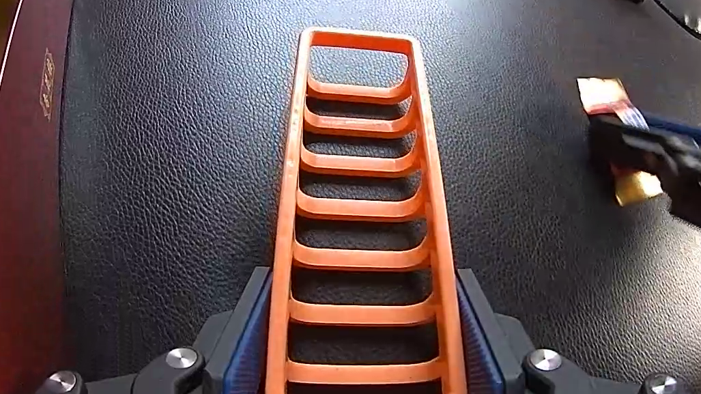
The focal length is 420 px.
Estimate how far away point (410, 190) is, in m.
0.153
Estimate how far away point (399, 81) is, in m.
0.188
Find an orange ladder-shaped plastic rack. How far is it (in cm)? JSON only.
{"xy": [445, 369], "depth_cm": 9.7}
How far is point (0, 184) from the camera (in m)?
0.082
